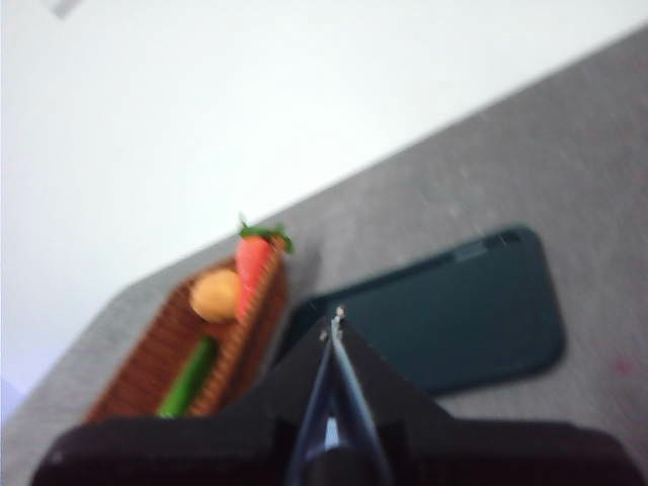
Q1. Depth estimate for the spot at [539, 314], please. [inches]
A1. 12.8 in.

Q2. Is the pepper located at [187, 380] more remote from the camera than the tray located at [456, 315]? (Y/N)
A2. Y.

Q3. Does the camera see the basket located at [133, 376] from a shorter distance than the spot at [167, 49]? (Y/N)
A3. Y.

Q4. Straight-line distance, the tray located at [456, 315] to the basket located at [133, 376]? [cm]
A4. 37.0 cm.

